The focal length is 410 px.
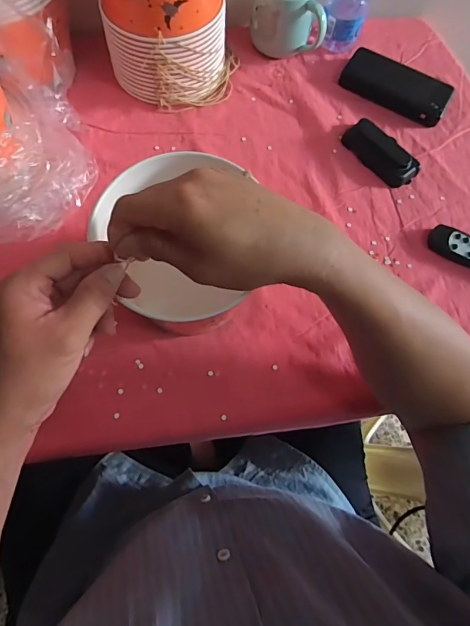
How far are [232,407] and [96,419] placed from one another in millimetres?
140

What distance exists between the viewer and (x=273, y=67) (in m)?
0.58

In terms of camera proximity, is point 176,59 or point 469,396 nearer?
point 469,396

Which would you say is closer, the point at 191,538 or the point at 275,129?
the point at 191,538

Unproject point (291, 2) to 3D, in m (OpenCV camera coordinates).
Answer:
(0.079, -0.431, 0.511)

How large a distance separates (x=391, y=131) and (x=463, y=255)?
208 mm

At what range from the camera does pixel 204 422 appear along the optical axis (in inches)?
17.61

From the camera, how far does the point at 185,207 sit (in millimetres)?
242

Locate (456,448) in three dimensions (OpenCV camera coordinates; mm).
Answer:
(177, 105, 358)

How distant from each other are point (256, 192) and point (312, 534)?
31.1 cm

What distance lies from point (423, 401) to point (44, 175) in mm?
468

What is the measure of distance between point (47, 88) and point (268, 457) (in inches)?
23.89

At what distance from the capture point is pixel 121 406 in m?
0.45

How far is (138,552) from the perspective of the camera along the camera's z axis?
377 millimetres

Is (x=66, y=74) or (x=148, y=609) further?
(x=66, y=74)

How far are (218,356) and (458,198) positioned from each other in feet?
1.26

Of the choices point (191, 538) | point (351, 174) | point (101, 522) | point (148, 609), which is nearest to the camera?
point (148, 609)

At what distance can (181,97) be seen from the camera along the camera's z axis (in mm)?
538

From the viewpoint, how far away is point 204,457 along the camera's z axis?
949 mm

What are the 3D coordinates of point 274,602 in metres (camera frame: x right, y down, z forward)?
(0.026, 0.198, 0.326)

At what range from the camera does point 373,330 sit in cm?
32.1

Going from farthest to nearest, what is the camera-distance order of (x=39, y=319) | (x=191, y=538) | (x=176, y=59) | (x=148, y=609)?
(x=176, y=59) → (x=191, y=538) → (x=148, y=609) → (x=39, y=319)

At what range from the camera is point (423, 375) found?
0.35 m
